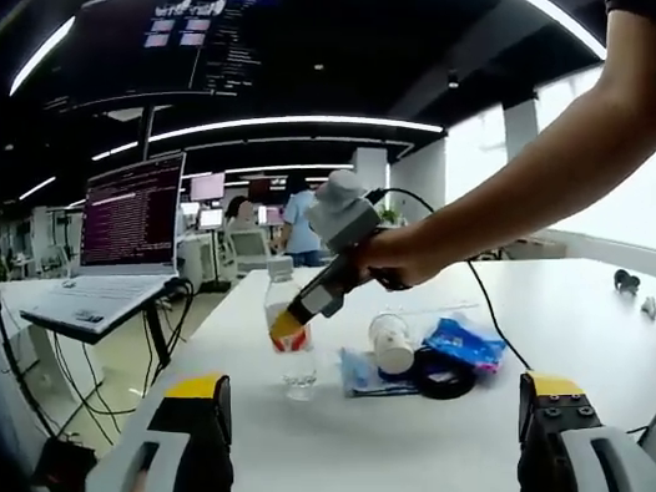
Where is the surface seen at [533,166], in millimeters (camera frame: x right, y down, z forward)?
(166, -72, 163)

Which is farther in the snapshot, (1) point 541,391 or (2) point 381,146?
(2) point 381,146

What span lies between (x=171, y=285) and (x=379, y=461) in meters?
0.43

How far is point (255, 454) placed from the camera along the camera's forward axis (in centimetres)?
21.9

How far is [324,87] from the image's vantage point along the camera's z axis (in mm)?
3281

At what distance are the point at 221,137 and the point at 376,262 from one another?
5.79 meters

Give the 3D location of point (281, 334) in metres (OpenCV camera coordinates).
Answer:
(-0.055, 0.100, 0.287)

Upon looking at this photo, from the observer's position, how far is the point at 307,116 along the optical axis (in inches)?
153.48

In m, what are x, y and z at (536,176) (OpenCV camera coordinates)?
(0.167, -0.062, 0.161)

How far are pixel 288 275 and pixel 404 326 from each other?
199 mm

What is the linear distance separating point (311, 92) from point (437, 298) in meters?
3.69

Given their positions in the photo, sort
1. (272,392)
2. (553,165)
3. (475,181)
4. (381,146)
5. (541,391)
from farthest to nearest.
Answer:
(381,146), (475,181), (272,392), (553,165), (541,391)

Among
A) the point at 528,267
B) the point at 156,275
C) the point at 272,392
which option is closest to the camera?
the point at 272,392

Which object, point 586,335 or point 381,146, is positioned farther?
point 381,146

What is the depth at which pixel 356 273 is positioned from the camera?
26.8 cm

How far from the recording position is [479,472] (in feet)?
0.52

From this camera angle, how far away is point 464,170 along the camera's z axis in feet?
12.88

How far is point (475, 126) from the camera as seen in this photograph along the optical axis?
3.48 m

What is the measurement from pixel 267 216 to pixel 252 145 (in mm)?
3026

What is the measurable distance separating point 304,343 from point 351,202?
0.582ft

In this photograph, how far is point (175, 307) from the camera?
9.373ft

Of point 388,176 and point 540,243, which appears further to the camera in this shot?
point 388,176

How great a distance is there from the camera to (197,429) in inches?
2.50
